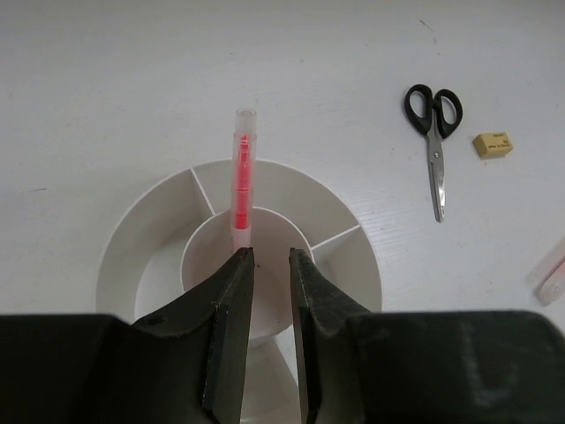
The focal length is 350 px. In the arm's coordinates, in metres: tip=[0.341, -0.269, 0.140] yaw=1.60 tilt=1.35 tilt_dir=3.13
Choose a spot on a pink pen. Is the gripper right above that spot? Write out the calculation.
Pink pen: at (244, 176)
Going straight down, the gripper lands at: (264, 274)
Offset right in the picture ≈ -0.014 m
Offset up in the picture ≈ 0.028 m
Picture right, in the arm's axes = (cos(yaw), sin(yaw)) = (cos(1.60), sin(1.60)) = (-0.029, 1.000)
Picture up, in the arm's axes = (-sin(yaw), cos(yaw)) = (-1.000, -0.029)
Move = offset right × picture right + offset up × picture up = -0.014 × (-0.029, 1.000) + 0.028 × (-1.000, -0.029) = (-0.028, -0.015) m
New position = tip + move = (0.341, -0.269) + (-0.028, -0.015) = (0.313, -0.284) m
Length of the move = √((-0.028)² + (-0.015)²) = 0.032 m
Lined up (within 0.02 m)? 0.032 ≥ 0.02, so no
